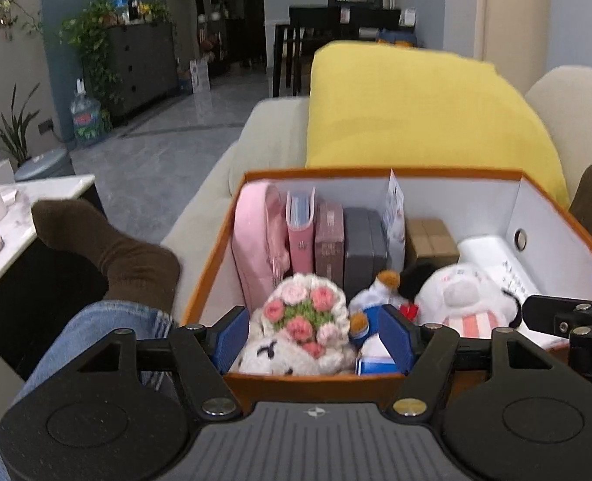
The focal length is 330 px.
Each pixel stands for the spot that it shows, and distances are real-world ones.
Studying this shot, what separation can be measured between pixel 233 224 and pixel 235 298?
2.35 inches

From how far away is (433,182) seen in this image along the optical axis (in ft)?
0.97

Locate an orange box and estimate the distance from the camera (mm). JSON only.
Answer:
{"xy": [209, 275], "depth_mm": 207}

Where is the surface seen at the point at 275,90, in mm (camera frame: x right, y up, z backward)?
(-181, 1206, -2403)

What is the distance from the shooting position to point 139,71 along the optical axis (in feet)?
7.63

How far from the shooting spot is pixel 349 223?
0.943 feet

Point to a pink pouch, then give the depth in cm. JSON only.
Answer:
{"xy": [255, 240], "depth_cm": 25.0}

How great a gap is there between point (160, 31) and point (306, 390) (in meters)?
3.34

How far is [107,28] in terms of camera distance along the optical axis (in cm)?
180.8

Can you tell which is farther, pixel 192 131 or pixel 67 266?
pixel 192 131

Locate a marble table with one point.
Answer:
(31, 205)

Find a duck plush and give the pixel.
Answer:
[375, 292]

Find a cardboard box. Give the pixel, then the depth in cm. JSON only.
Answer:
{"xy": [431, 238], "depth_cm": 28.6}

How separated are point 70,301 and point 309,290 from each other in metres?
0.67

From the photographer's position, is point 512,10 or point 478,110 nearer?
point 478,110

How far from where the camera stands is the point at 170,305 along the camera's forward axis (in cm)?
33.4

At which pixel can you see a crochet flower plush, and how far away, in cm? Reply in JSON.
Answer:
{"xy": [301, 314], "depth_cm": 21.4}

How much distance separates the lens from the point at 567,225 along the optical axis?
0.687 ft

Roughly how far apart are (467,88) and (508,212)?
0.760ft

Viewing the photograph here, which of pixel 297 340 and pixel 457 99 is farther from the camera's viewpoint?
pixel 457 99

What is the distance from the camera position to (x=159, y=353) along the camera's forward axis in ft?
0.28

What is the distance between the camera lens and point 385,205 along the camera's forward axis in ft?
0.99

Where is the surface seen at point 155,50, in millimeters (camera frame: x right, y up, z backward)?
(-1349, 1755, -2435)
